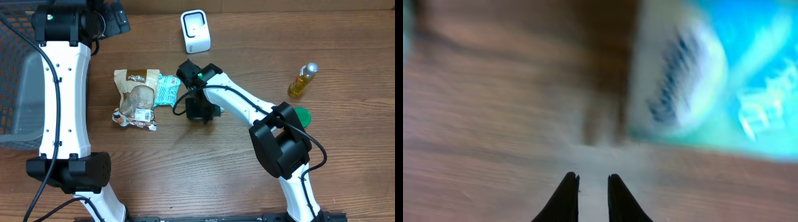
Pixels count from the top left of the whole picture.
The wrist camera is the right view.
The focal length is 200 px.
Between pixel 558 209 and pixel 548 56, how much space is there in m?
0.063

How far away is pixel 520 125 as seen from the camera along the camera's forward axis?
0.363ft

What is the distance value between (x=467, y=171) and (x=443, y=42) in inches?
3.34

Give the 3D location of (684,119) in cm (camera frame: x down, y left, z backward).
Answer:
(0.4, -4.2, -9.8)

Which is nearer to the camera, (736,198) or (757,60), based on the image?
(757,60)

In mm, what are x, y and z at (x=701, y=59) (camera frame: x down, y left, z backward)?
(-21, -43, -84)

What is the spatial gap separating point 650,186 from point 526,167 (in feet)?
0.254

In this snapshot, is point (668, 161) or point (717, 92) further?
point (668, 161)

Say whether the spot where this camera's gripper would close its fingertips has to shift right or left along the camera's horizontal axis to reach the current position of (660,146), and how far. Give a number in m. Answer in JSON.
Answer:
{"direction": "right", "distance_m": 0.033}

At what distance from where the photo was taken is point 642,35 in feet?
0.270

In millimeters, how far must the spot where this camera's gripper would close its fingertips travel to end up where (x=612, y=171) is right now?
25

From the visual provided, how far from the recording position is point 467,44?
9.2 centimetres

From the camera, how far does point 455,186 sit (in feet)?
0.464

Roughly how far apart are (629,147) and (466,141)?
0.097 meters

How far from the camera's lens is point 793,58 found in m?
0.080

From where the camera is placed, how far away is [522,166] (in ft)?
0.409

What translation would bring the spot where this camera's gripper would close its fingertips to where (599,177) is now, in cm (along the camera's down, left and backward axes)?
(0.6, -0.1, -2.7)

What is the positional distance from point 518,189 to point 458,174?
42mm

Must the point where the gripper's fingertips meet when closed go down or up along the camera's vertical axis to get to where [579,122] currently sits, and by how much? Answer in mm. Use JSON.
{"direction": "up", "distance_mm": 29}

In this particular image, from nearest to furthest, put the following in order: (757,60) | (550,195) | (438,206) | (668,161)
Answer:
(757,60)
(668,161)
(550,195)
(438,206)

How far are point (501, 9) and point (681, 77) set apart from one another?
0.083 meters

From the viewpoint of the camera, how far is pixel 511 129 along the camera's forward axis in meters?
0.112

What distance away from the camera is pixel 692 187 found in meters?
0.117

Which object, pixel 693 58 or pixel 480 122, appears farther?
pixel 480 122

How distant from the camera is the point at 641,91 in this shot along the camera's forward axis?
0.093 metres

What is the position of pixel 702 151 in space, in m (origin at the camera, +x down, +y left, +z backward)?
(0.022, -0.055, -0.105)

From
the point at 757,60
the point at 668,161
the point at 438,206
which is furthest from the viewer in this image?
the point at 438,206
